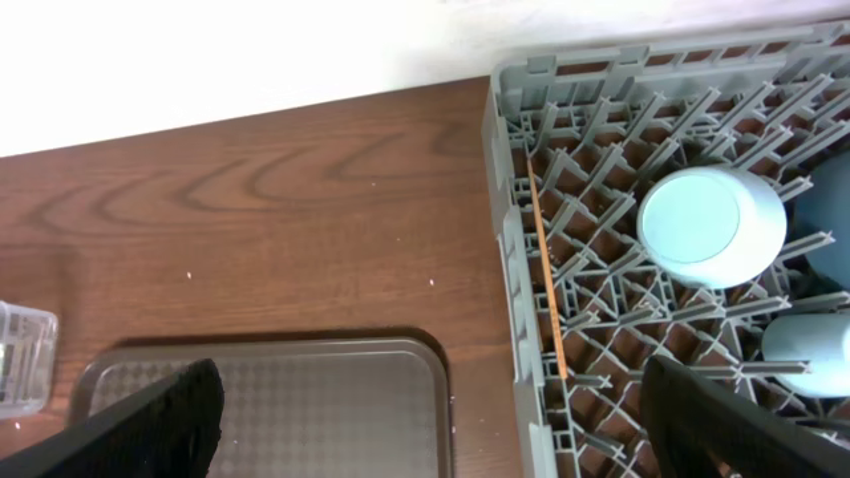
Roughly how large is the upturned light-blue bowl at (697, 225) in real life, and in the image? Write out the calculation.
Physical size ≈ 11.0 cm
Edge pixels: (711, 166), (711, 288)
Size in the image = 288 - 166 = 122 px
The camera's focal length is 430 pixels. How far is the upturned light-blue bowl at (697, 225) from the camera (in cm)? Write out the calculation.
Distance = focal length · physical size / size in the image = 430 · 11.0 / 122 = 38.8 cm
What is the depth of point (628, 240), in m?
0.46
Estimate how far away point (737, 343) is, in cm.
41.9
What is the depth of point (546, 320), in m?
0.45
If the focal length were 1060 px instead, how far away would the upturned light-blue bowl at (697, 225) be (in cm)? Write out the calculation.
Distance = focal length · physical size / size in the image = 1060 · 11.0 / 122 = 95.6 cm
